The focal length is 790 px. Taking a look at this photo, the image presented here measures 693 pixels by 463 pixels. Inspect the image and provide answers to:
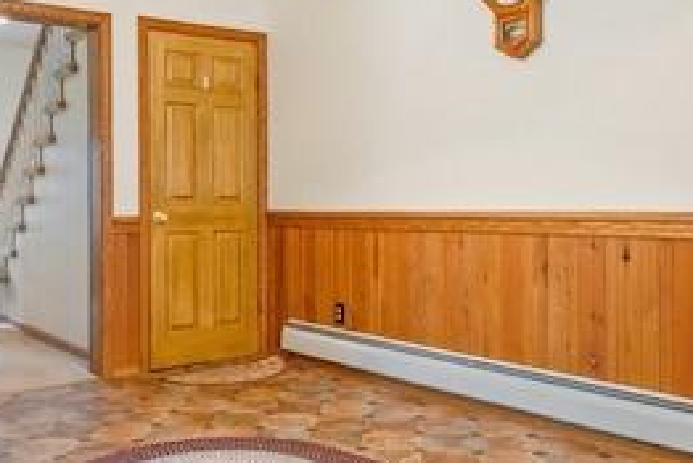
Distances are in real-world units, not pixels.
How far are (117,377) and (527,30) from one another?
305 centimetres

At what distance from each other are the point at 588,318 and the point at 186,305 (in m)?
2.57

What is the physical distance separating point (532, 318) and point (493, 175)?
2.37 feet

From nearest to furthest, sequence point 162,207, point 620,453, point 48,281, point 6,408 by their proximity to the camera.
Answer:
point 620,453, point 6,408, point 162,207, point 48,281

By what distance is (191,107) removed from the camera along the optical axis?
5.01 metres

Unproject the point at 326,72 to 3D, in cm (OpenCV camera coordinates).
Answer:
(-13, -101, 491)

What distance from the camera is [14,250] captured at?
6.58 meters

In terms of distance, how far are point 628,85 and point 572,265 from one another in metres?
0.83

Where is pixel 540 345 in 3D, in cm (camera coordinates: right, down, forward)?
(91, 53, 377)

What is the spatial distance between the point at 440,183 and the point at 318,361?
4.90 ft

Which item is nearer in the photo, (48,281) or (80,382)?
(80,382)

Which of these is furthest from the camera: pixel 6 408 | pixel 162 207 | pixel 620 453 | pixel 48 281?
pixel 48 281

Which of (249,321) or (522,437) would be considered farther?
(249,321)

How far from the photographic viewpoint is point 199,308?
201 inches

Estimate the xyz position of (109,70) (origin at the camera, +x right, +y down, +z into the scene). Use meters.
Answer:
(-1.43, -0.97, 4.64)

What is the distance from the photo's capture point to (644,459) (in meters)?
3.28

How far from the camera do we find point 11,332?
6.30 m

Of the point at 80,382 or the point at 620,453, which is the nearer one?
the point at 620,453

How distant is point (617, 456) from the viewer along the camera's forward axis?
3.32 metres

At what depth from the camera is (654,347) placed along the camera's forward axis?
11.0 ft

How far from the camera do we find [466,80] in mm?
4020

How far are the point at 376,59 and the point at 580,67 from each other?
4.51 ft

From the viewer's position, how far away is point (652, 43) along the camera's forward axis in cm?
327
